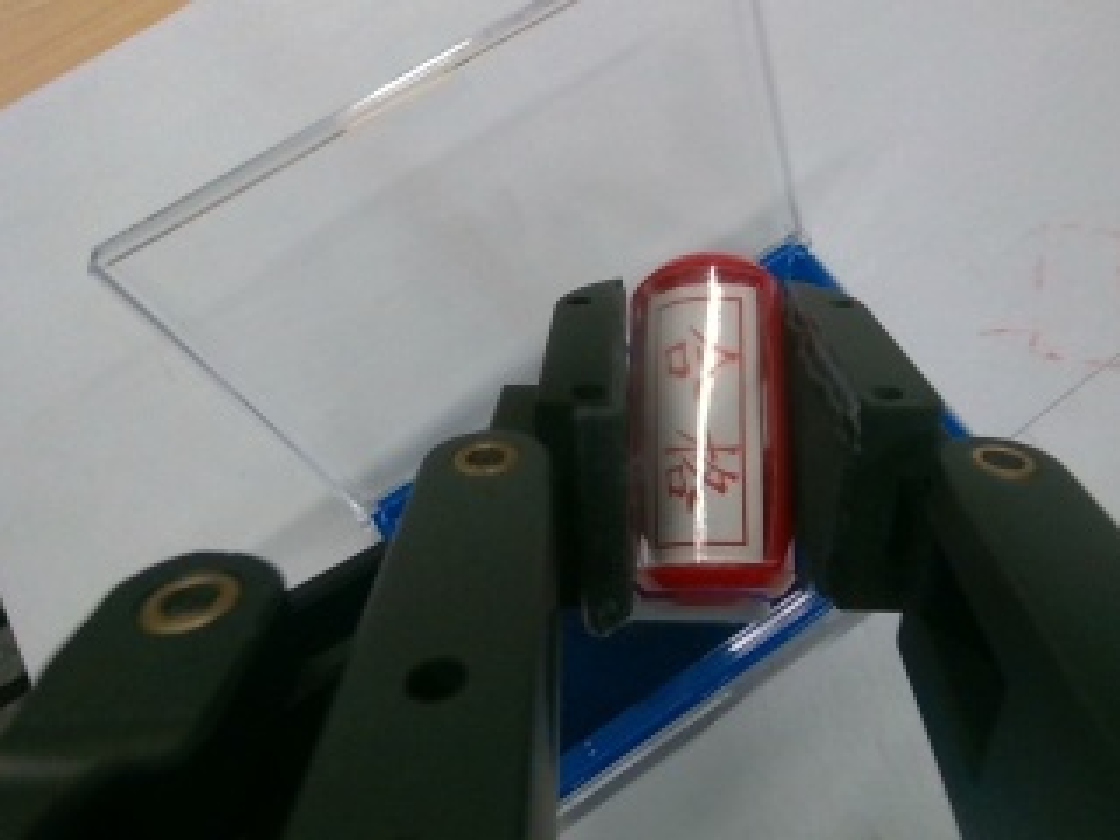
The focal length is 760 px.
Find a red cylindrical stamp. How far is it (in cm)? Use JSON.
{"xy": [708, 446], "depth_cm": 10.1}
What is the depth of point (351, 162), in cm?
24.9
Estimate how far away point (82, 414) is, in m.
0.23
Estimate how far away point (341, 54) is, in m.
0.27
